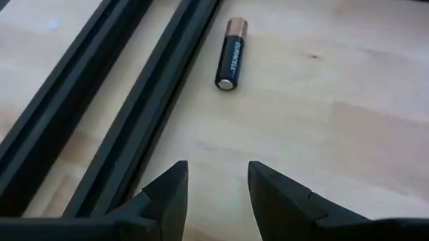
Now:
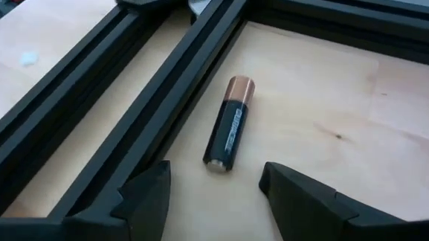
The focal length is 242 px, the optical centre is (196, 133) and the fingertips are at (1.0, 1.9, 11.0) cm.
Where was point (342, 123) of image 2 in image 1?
[315, 48]
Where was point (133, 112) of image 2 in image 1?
[153, 60]
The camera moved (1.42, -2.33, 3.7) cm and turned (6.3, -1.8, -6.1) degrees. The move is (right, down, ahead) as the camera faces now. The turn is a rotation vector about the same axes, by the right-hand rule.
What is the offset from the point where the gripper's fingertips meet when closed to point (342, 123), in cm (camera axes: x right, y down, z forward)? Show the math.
In image 1: (315, 48)
Lens distortion: small
With the camera's turn undone = (315, 48) rotated by (-6.3, 1.8, 6.1) degrees = (328, 89)
Disparity in y = 89 - 123 = -34 px
Pixels from centre = 89 - 133 = -44 px
Depth = (focal length * move down - pixels from centre * move ahead) / disparity = (242 * (-2.33) - (-44) * 3.7) / (-34) = (-563.86 - (-162.8)) / (-34) = -401.06 / (-34) = 11.8 cm
Right of the camera = (x - centre x) * depth / focal length = (342 - 196) * 11.8 / 242 = 7.1 cm
Down from the camera = (y - centre y) * depth / focal length = (123 - 133) * 11.8 / 242 = -0.5 cm
From the fingertips = (right, down, depth) - fingertips = (7.1, -0.5, 11.8) - (1.0, 1.9, 11.0) = (6.1, -2.4, 0.8) cm
Would the fingertips close on that exact spot? no
